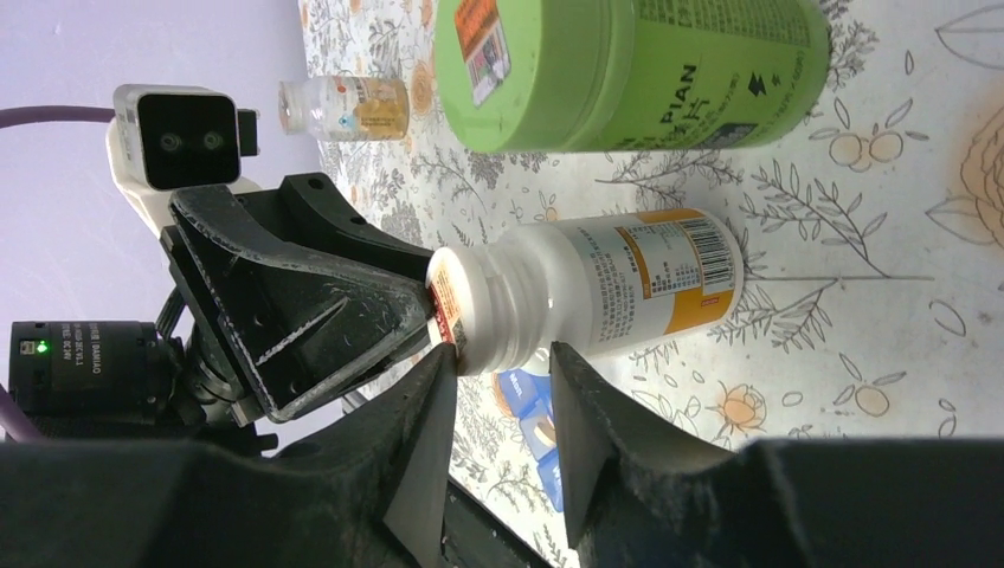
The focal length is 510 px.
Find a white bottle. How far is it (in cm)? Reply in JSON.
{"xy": [600, 283], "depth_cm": 15.4}
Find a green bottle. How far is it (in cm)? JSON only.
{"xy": [573, 76], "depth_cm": 10.6}
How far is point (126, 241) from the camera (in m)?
0.681
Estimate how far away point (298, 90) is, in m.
0.386
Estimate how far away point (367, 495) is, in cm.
5.1
